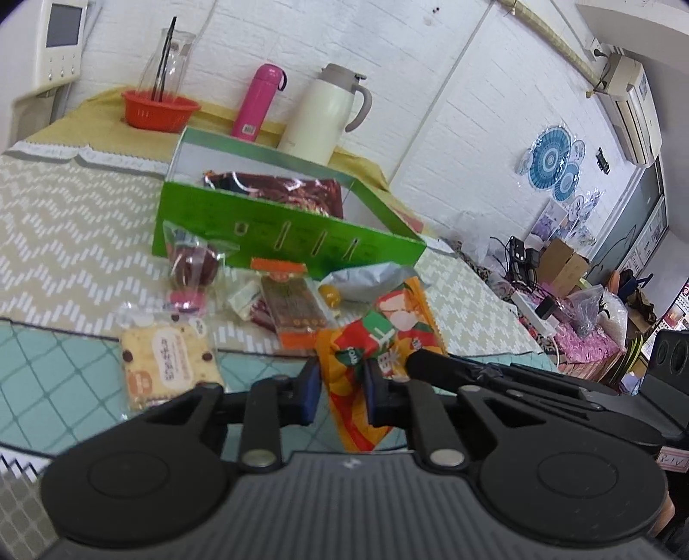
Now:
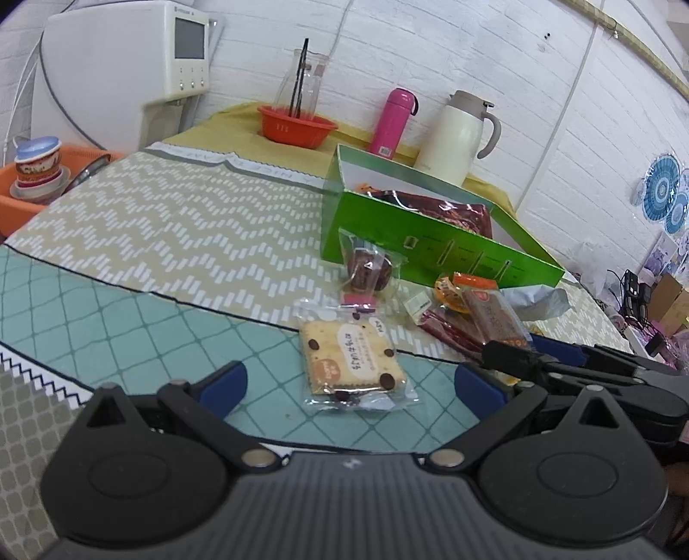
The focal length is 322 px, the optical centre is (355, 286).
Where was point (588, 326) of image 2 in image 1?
[464, 298]
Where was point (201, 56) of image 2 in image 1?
[75, 42]
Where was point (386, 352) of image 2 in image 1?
[204, 356]
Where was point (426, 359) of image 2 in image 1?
[258, 356]
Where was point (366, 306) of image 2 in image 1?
[187, 305]
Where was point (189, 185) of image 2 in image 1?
[37, 187]
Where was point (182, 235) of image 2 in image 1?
[22, 246]
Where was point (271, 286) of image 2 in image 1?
[97, 293]
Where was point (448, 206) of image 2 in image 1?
[297, 183]
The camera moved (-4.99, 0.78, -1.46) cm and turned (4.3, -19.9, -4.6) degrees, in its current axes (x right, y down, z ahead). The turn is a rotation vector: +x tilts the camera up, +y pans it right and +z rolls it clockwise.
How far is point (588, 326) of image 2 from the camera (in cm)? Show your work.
Same point in image 1: (464, 298)
Lens distortion: too large to triangulate
Depth ≈ 41.7 cm
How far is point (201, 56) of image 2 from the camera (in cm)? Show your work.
Same point in image 1: (75, 42)
Lens distortion: too large to triangulate
Depth ≈ 55.0 cm
